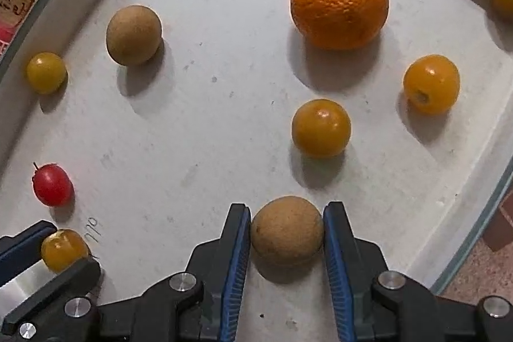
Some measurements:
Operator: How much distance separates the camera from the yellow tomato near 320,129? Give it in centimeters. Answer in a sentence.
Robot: The yellow tomato near 320,129 has a depth from the camera of 11.4cm.
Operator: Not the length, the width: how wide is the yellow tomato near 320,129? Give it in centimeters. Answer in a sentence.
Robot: Measured across, the yellow tomato near 320,129 comes to 2.0cm.
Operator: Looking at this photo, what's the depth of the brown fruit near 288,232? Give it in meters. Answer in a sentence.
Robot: The range from the camera to the brown fruit near 288,232 is 0.108m.
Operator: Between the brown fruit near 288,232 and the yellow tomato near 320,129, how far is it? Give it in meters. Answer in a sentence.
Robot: From the yellow tomato near 320,129 to the brown fruit near 288,232 it is 0.035m.
